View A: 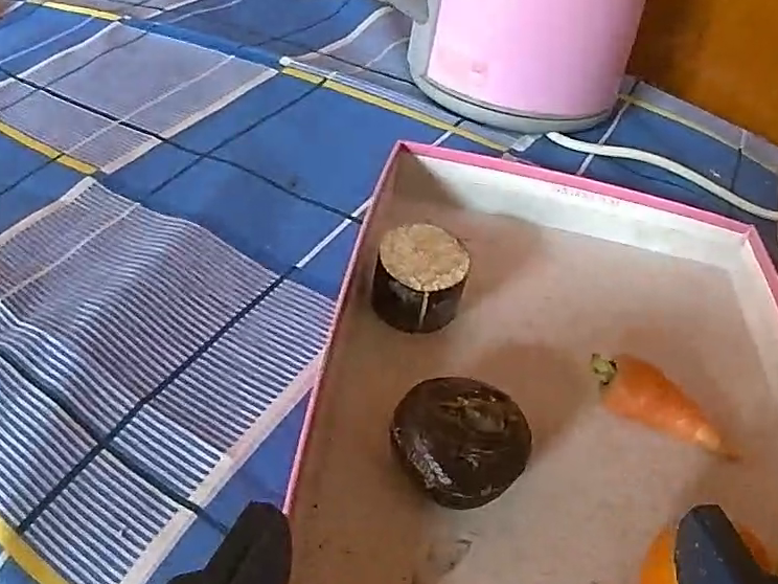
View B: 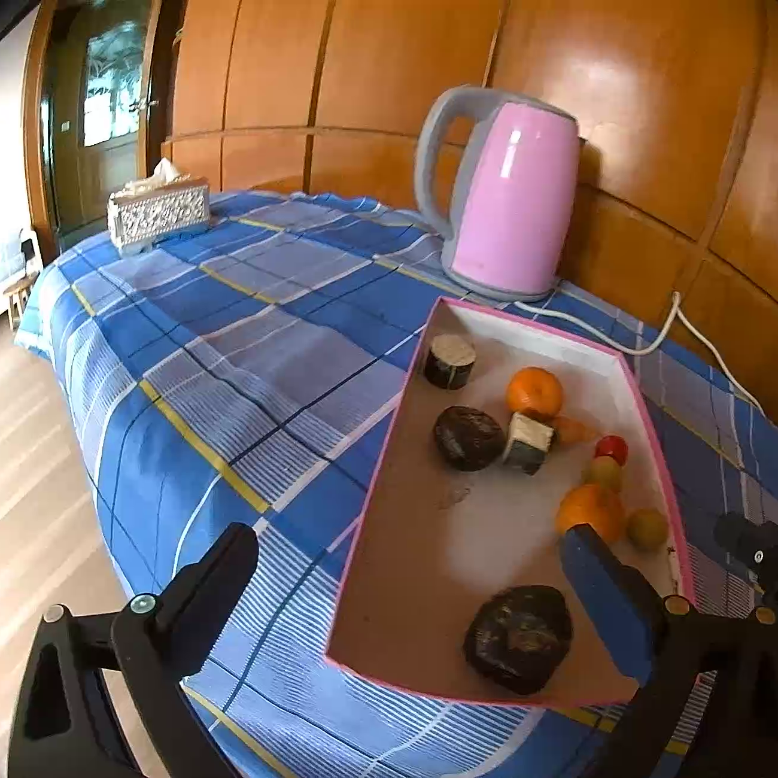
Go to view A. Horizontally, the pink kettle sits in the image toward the right.
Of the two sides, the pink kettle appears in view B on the right.
